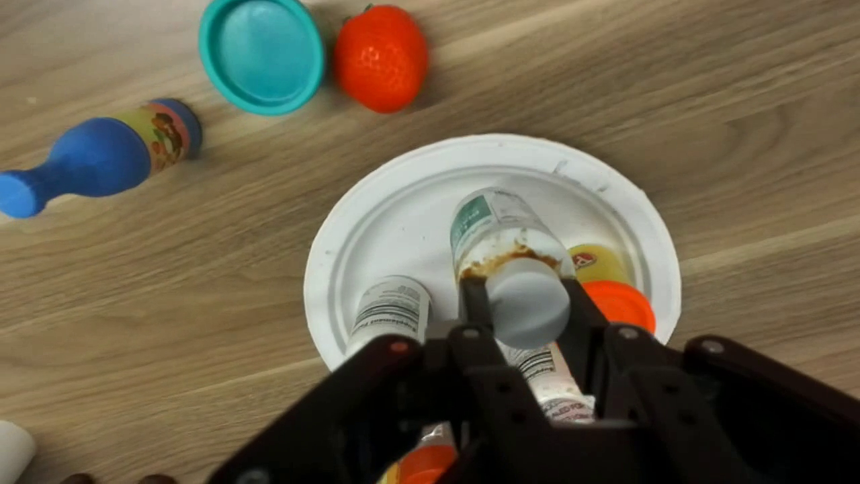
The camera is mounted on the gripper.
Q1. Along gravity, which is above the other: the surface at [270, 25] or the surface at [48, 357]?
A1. the surface at [270, 25]

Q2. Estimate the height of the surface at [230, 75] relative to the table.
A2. approx. 5 centimetres

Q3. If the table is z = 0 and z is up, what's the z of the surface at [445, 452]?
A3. approx. 9 centimetres

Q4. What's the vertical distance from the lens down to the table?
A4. approx. 27 centimetres

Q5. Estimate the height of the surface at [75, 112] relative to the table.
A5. approx. 0 centimetres

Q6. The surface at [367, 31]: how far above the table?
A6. approx. 4 centimetres

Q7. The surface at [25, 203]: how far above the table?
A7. approx. 11 centimetres

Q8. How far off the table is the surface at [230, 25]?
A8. approx. 5 centimetres

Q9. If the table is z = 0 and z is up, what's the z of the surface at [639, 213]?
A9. approx. 2 centimetres

